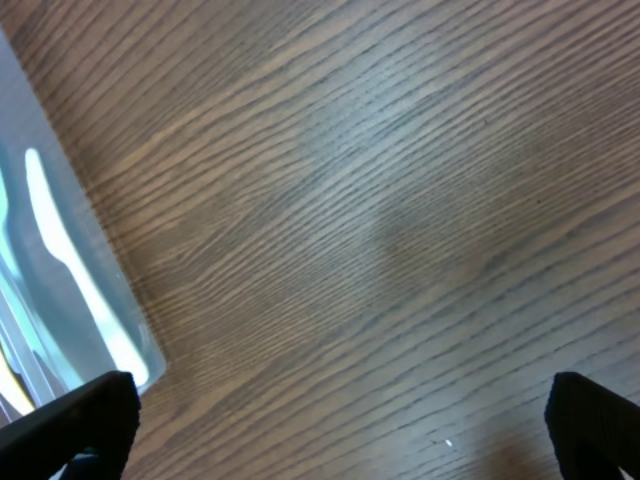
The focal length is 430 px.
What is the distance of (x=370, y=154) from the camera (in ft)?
0.806

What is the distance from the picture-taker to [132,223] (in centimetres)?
29.4

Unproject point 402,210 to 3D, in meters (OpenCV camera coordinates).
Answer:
(0.047, -0.017, 0.246)

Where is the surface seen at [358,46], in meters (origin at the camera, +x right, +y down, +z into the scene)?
(0.021, -0.107, 0.237)

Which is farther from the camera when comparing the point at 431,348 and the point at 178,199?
the point at 178,199

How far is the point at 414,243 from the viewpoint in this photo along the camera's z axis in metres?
0.247

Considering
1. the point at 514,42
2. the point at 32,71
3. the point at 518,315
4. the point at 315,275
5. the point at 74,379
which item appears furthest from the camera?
the point at 74,379

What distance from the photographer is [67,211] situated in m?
0.299

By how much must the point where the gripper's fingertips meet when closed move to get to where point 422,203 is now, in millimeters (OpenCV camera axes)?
(54, -55, 148)

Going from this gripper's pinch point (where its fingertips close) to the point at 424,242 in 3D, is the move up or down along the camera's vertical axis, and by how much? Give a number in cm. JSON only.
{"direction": "up", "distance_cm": 3.3}

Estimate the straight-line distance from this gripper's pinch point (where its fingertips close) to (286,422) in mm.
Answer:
215

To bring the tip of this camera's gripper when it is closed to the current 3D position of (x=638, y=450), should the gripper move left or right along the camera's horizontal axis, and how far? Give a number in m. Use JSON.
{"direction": "right", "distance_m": 0.046}

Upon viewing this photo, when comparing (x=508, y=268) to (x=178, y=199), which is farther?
(x=178, y=199)

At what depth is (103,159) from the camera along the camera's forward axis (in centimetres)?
29.2

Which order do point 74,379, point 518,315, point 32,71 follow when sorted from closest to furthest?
1. point 518,315
2. point 32,71
3. point 74,379

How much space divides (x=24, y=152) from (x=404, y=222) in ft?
0.874

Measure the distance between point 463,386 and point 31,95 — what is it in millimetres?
340

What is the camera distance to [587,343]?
0.231 meters

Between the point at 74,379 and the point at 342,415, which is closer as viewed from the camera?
the point at 342,415

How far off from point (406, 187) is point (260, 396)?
16.8 centimetres

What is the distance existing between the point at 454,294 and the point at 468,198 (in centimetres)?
5.6

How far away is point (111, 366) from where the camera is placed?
1.035 ft

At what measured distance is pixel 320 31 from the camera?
0.242m

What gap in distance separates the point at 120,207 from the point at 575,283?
284 mm

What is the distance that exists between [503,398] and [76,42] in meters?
0.346

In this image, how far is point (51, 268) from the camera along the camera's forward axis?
12.48 inches

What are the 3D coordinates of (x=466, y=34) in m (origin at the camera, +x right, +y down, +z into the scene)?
(0.077, -0.108, 0.222)
